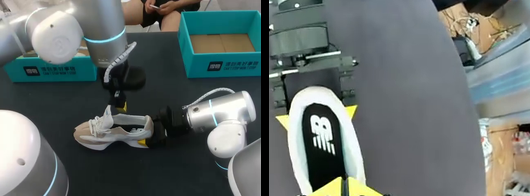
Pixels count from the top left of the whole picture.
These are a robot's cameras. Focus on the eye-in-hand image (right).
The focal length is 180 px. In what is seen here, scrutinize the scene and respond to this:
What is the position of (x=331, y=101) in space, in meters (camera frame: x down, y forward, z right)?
(0.003, 0.189, -0.076)

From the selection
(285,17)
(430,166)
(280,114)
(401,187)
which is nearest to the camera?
(285,17)

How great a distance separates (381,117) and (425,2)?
0.346 meters

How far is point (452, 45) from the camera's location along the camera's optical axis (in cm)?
43.5

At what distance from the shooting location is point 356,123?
29.3cm

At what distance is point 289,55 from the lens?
0.467 ft

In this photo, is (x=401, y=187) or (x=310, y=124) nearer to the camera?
(x=310, y=124)

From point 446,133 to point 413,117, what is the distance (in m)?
0.086

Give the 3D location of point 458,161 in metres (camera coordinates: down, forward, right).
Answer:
(0.135, 0.365, 0.141)

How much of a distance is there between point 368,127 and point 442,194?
219mm

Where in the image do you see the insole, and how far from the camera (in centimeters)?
(324, 144), 22.9 centimeters

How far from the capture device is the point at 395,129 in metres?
0.320

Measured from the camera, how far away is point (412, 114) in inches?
13.44

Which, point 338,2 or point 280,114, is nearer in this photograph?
point 280,114

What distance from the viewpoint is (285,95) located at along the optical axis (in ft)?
0.695

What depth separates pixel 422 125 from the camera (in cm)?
34.5

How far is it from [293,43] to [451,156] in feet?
1.157

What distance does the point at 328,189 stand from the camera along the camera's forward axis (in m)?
0.086
